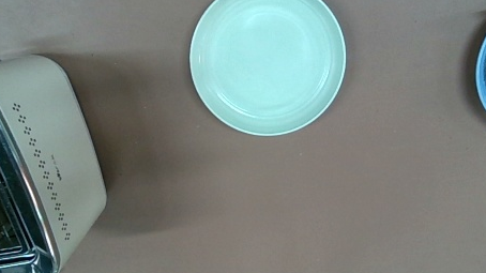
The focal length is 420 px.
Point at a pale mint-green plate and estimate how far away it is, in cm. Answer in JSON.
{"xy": [268, 44], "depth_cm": 53.9}
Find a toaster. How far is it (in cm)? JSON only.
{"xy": [1, 124], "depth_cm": 40.4}
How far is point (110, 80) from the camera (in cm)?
56.8
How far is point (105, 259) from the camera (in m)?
0.67
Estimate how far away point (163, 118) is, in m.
0.58
